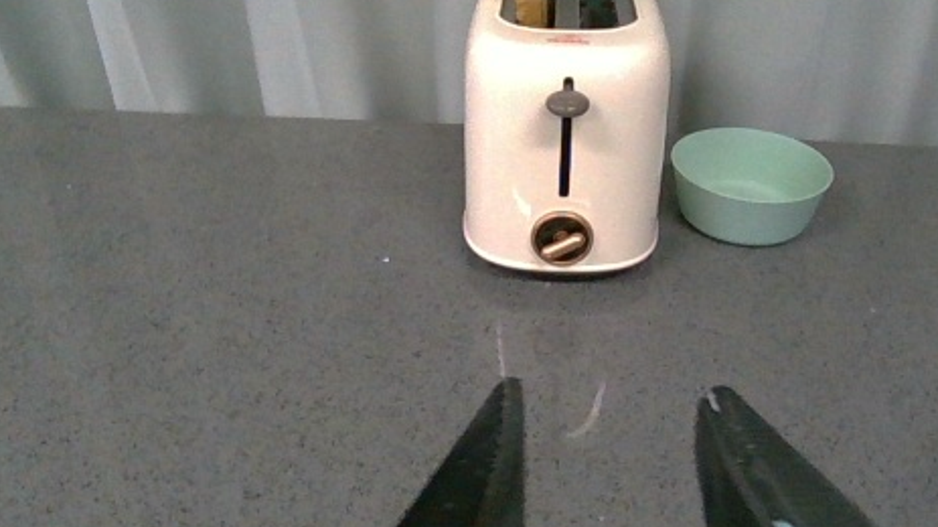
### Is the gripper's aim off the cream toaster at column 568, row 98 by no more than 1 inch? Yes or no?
No

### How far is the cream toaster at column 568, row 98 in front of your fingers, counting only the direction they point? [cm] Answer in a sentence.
Looking down the gripper's axis, the fingertips are behind the cream toaster at column 568, row 98 by 35.1 centimetres.

